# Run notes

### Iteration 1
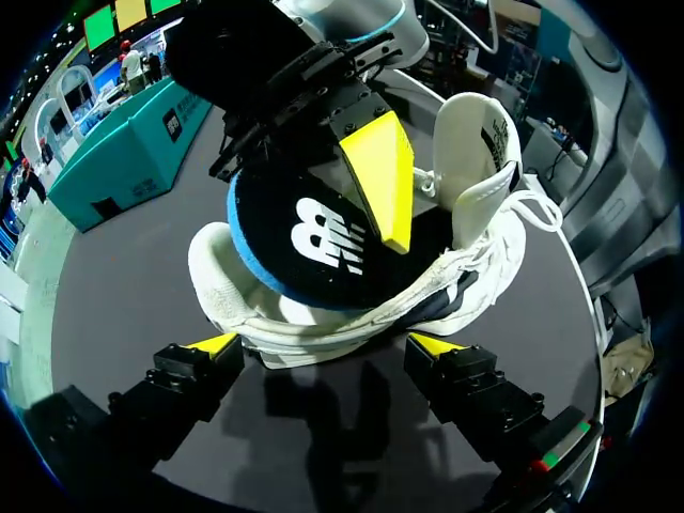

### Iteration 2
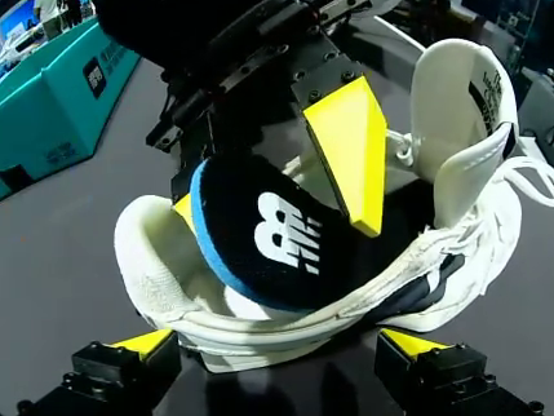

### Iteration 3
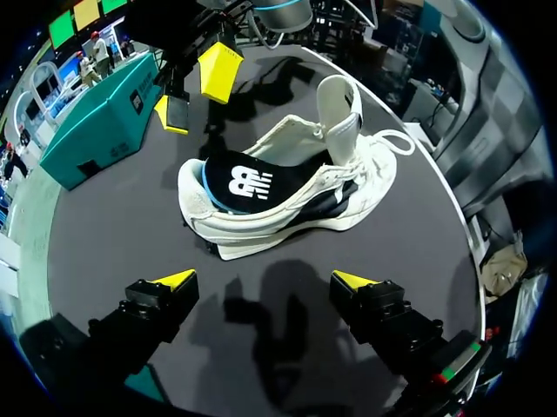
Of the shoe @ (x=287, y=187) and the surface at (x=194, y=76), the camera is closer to the shoe @ (x=287, y=187).
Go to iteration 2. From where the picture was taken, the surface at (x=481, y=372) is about 5.3 cm away.
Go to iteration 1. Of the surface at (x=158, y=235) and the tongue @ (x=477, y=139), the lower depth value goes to the tongue @ (x=477, y=139).
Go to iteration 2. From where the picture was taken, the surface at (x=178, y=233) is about 11.3 cm away.
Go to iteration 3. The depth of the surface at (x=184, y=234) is 22.8 cm.
